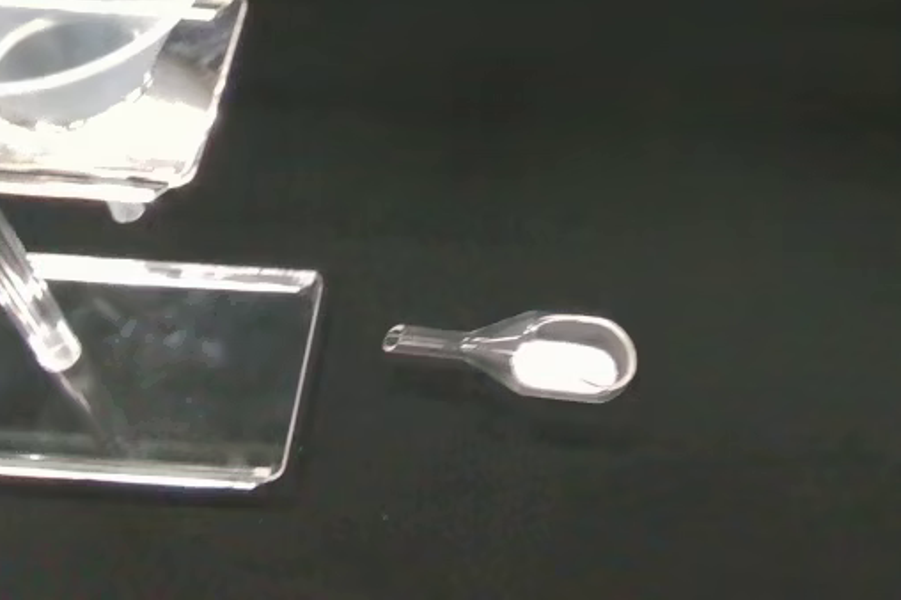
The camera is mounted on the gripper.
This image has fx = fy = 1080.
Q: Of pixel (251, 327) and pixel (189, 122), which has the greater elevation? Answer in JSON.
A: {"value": "pixel (189, 122)"}
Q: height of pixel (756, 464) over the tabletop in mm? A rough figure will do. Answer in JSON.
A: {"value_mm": 0}
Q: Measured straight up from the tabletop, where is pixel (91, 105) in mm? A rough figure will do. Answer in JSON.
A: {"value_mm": 191}
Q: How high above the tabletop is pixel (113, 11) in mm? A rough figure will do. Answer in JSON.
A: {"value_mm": 185}
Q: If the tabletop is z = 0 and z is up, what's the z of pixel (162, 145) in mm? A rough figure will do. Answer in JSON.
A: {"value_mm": 183}
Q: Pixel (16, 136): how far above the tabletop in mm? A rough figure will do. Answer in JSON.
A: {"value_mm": 182}
